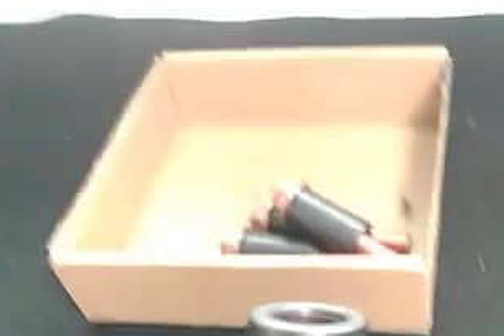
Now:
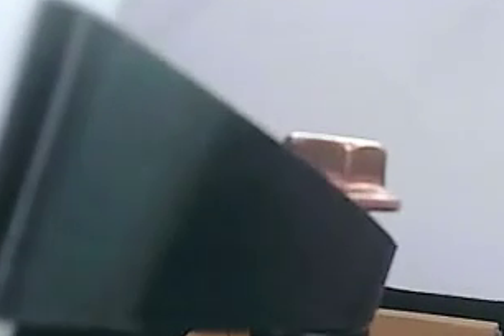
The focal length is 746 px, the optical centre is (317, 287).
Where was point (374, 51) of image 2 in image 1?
out of view
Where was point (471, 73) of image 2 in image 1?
out of view
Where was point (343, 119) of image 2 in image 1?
out of view
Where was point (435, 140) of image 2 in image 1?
out of view
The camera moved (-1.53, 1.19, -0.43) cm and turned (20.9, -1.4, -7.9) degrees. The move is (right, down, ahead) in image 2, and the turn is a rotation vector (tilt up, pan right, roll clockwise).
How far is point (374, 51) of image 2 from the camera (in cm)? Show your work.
Same point in image 1: out of view, so can't triangulate
Estimated depth ≈ 46.8 cm
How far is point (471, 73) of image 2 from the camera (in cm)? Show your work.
Same point in image 1: out of view, so can't triangulate
Estimated depth ≈ 45.5 cm
